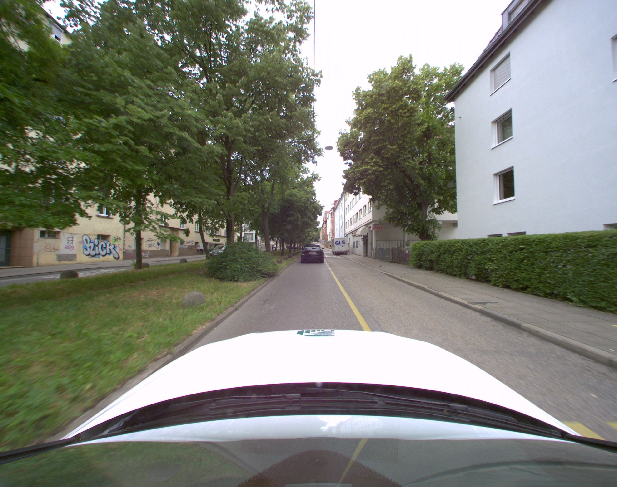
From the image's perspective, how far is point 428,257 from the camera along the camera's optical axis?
12913 mm

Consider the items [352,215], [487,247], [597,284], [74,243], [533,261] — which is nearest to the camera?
[597,284]

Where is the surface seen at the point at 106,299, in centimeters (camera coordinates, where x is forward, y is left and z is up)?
(510, 455, -126)

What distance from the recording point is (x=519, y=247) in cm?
721

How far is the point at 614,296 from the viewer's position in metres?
4.85

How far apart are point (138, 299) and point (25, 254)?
1759 centimetres

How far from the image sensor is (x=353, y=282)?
937cm

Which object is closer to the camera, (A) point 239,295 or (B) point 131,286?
(A) point 239,295

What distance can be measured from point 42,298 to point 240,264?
4939mm

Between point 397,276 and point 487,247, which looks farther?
point 397,276

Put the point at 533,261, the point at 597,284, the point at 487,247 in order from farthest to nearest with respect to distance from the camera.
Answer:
the point at 487,247
the point at 533,261
the point at 597,284

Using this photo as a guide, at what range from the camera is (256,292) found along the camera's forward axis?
7.23m

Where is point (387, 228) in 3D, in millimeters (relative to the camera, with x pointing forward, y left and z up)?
(27577, -8954, 1659)

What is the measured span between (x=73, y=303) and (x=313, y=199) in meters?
26.2

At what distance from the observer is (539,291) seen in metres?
6.40

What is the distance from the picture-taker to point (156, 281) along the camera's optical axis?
24.8ft

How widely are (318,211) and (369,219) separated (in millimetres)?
6235

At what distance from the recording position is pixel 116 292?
577cm

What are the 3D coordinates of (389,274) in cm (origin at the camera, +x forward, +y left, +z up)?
(1216, -403, -166)

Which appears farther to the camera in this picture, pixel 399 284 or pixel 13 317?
pixel 399 284

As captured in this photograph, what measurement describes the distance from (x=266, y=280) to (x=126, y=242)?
21.5 m

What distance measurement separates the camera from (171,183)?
6787 mm

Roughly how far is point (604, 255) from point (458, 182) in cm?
1110
